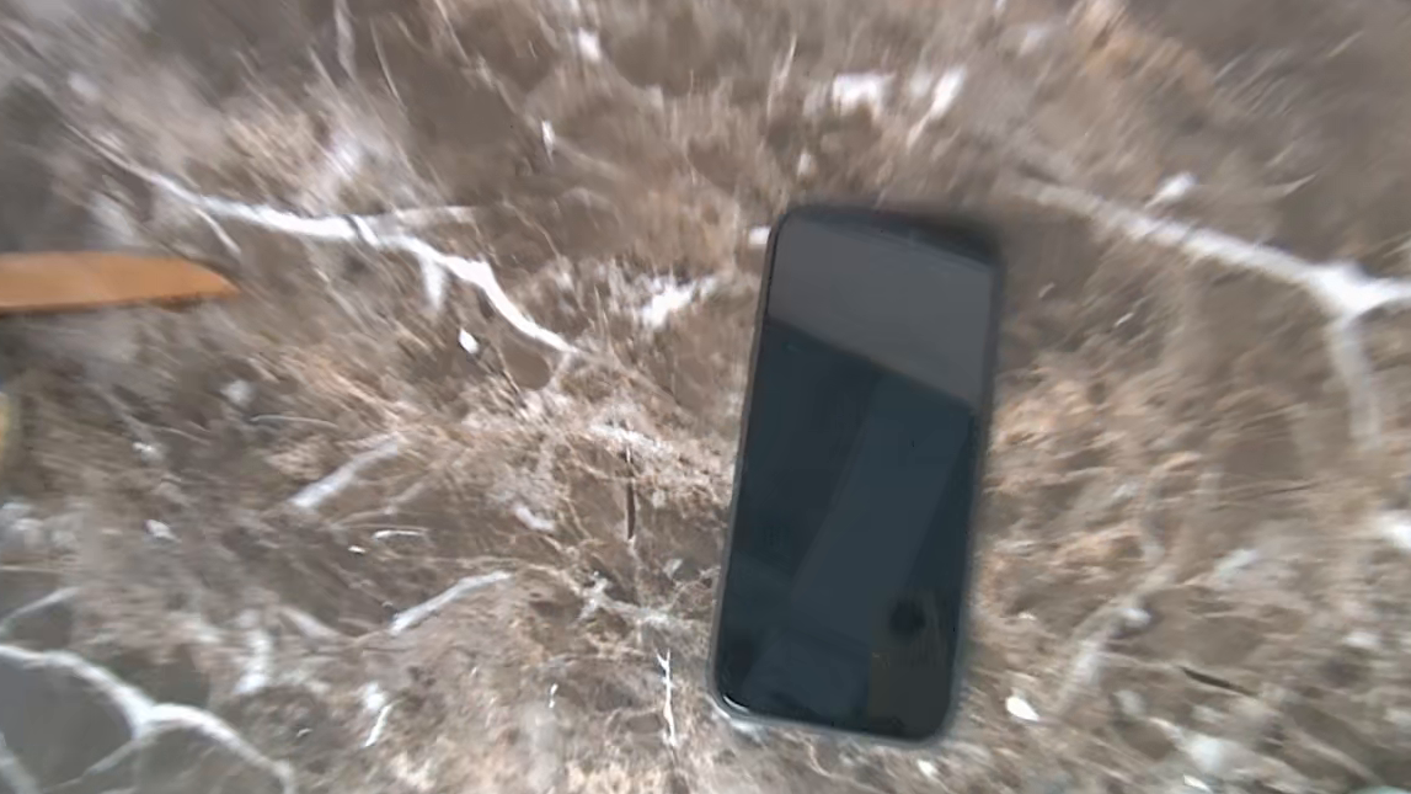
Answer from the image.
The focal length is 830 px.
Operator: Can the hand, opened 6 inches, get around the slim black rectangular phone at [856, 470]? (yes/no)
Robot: yes
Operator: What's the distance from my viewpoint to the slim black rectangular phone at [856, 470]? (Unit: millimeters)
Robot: 246 millimeters
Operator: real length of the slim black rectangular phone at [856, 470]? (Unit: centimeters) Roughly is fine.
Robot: 15 centimeters
